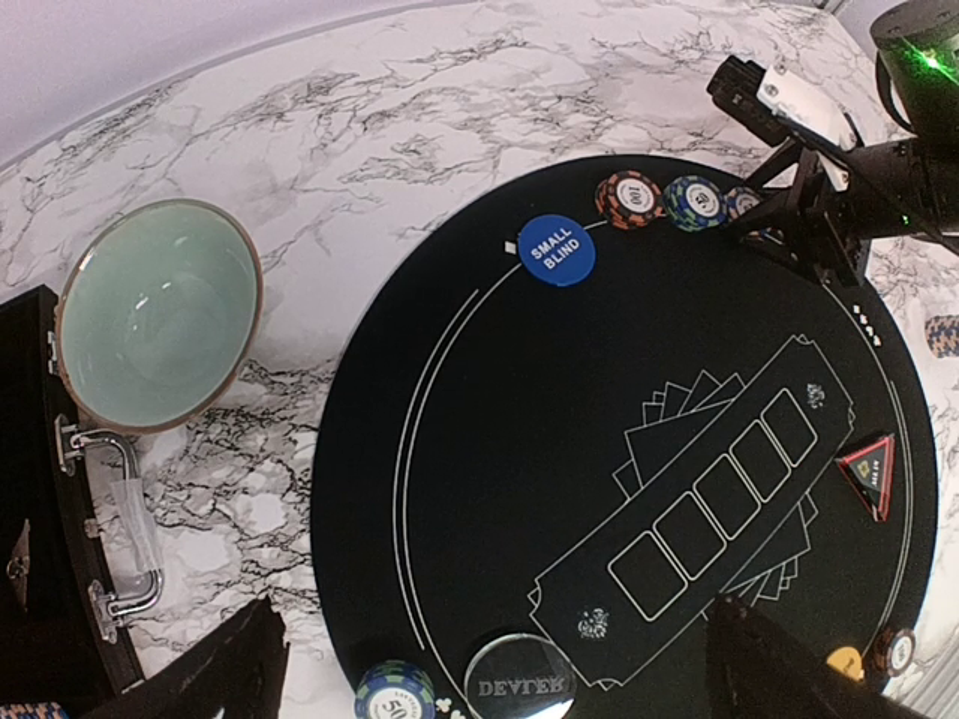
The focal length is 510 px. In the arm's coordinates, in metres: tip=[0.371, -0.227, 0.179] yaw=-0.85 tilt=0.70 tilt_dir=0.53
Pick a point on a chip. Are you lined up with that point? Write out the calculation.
Chip: pixel (627, 195)
Spot straight below the gripper: (445, 552)
Offset right in the image ≈ 0.115 m
Offset up in the image ≈ 0.214 m
Image right, in the arm's axes = (cos(yaw), sin(yaw)) = (cos(-0.85), sin(-0.85)) = (0.660, -0.751)
Image up, in the arm's axes = (-sin(yaw), cos(yaw)) = (0.751, 0.660)
Move = offset right × image right + offset up × image up = 0.115 × (0.660, -0.751) + 0.214 × (0.751, 0.660) = (0.237, 0.055) m
New position = tip + move = (0.371, -0.227) + (0.237, 0.055) = (0.608, -0.172) m
Distance to move = √(0.237² + 0.055²) = 0.243 m
Lined up (within 0.02 m)? 0.243 ≥ 0.02, so no
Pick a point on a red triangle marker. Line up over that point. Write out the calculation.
Red triangle marker: pixel (866, 468)
Spot straight below the gripper: (445, 552)
Offset right in the image ≈ 0.302 m
Offset up in the image ≈ 0.029 m
Image right, in the arm's axes = (cos(yaw), sin(yaw)) = (cos(-0.85), sin(-0.85)) = (0.660, -0.751)
Image up, in the arm's axes = (-sin(yaw), cos(yaw)) = (0.751, 0.660)
Move = offset right × image right + offset up × image up = 0.302 × (0.660, -0.751) + 0.029 × (0.751, 0.660) = (0.221, -0.208) m
New position = tip + move = (0.371, -0.227) + (0.221, -0.208) = (0.592, -0.435) m
Distance to move = √(0.221² + (-0.208)²) = 0.303 m
Lined up to begin with (within 0.02 m)? 0.303 ≥ 0.02, so no
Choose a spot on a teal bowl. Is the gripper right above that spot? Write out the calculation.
Teal bowl: pixel (161, 303)
Spot straight below the gripper: (445, 552)
Offset right in the image ≈ -0.160 m
Offset up in the image ≈ 0.126 m
Image right, in the arm's axes = (cos(yaw), sin(yaw)) = (cos(-0.85), sin(-0.85)) = (0.660, -0.751)
Image up, in the arm's axes = (-sin(yaw), cos(yaw)) = (0.751, 0.660)
Move = offset right × image right + offset up × image up = -0.160 × (0.660, -0.751) + 0.126 × (0.751, 0.660) = (-0.011, 0.203) m
New position = tip + move = (0.371, -0.227) + (-0.011, 0.203) = (0.360, -0.024) m
Distance to move = √((-0.011)² + 0.203²) = 0.203 m
Lined up (within 0.02 m)? 0.203 ≥ 0.02, so no
